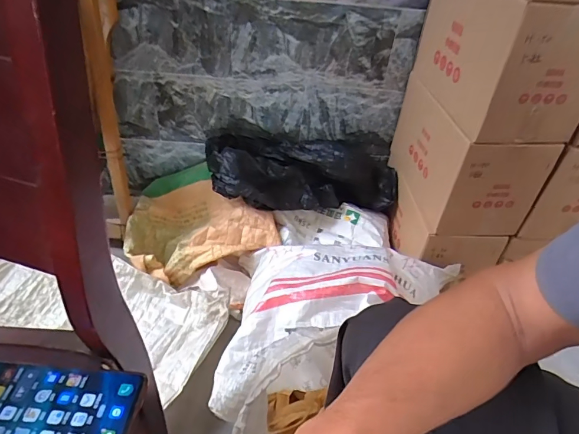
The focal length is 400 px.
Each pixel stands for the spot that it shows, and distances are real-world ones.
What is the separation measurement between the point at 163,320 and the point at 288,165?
1.611 ft

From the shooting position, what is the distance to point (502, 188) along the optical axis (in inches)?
33.12

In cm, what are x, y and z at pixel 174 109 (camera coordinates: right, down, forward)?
(-31.3, -29.1, 107.8)

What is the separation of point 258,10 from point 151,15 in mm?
241

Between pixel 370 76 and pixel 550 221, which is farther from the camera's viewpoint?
pixel 370 76

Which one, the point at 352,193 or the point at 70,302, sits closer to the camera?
the point at 70,302

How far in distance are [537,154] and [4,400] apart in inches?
36.19

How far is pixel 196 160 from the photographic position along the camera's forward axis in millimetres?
1182

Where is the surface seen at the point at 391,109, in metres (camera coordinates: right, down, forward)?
(0.301, -0.318, 1.177)

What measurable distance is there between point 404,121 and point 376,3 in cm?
31.9

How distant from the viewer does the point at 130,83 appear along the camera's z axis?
1015 mm

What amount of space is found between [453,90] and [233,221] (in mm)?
598

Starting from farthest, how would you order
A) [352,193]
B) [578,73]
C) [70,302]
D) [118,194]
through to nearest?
[352,193] > [118,194] > [578,73] > [70,302]

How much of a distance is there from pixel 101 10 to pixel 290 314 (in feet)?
2.357

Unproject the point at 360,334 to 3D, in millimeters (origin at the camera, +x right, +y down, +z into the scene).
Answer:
(72, 119, 402)

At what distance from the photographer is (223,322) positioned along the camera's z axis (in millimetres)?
835

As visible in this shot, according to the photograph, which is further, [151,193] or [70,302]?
[151,193]

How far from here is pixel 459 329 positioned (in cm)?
30.4

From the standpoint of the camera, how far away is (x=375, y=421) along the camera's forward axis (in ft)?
0.790

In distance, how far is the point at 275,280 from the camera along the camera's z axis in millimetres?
782

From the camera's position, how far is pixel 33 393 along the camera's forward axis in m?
0.354

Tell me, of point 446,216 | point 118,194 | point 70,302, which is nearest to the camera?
point 70,302

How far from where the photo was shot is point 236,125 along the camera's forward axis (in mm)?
1127
